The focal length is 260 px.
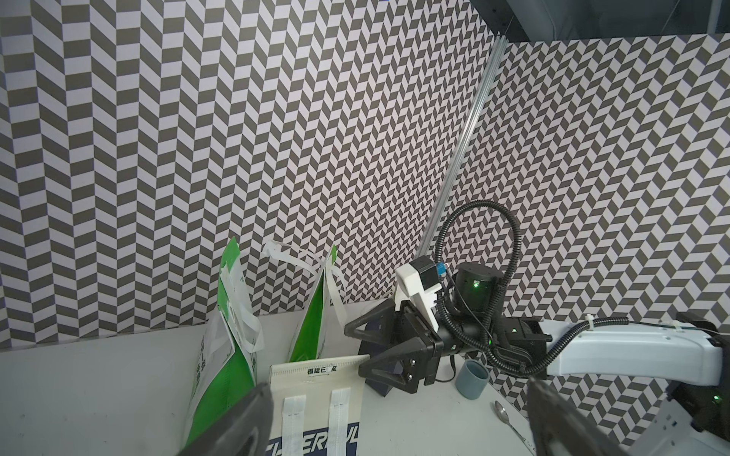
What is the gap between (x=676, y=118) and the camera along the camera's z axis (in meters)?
0.538

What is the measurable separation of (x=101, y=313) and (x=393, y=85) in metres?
0.773

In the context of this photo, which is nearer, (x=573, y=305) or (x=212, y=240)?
(x=212, y=240)

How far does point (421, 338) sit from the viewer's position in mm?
308

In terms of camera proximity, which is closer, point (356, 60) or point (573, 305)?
point (356, 60)

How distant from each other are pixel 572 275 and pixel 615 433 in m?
0.357

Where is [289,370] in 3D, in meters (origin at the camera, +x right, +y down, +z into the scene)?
(-0.111, 0.135, 0.290)

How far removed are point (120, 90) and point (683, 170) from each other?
1036 millimetres

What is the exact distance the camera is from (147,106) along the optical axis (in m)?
0.410

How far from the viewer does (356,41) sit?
55.1cm

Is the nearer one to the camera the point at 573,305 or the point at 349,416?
the point at 349,416

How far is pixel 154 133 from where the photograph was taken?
427 millimetres

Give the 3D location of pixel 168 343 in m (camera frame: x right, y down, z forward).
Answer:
(-0.460, 0.194, 0.534)

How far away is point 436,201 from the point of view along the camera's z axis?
3.166ft

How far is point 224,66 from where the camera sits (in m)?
0.443

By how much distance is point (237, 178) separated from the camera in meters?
0.528

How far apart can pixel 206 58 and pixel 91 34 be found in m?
0.129

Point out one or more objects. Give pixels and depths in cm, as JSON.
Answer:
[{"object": "spoon", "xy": [505, 419], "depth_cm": 65.7}]
